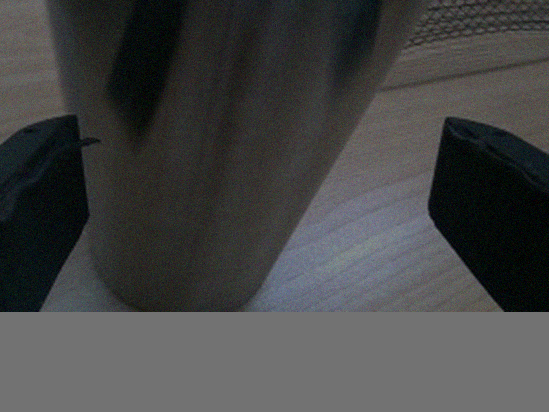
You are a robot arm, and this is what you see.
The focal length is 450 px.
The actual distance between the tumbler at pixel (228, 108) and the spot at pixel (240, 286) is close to one hundred two millimetres.
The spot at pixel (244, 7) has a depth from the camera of sixty-seven millimetres.
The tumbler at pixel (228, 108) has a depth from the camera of eighty-five millimetres.
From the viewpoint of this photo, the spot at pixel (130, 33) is seventy-five millimetres away.
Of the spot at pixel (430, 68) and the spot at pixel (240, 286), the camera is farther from the spot at pixel (430, 68).
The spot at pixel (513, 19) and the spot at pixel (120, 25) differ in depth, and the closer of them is the spot at pixel (120, 25).
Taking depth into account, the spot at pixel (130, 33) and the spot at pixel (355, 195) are one hundred eighty-eight millimetres apart.
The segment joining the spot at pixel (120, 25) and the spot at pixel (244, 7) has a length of twenty-three millimetres.
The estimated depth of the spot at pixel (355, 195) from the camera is two hundred forty-five millimetres.
